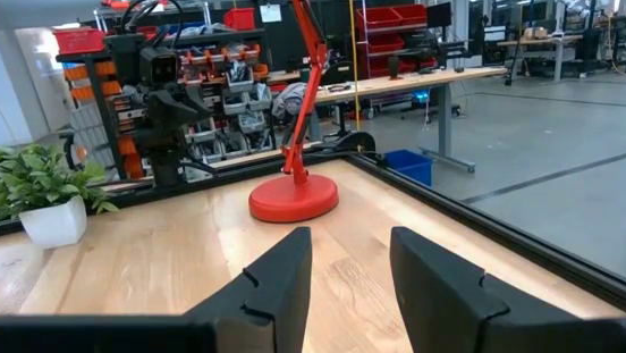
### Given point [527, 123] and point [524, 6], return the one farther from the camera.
Point [524, 6].

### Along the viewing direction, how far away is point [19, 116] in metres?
About 4.83 m.

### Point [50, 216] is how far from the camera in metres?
About 0.53 m.

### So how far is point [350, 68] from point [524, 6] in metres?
About 3.99 m.

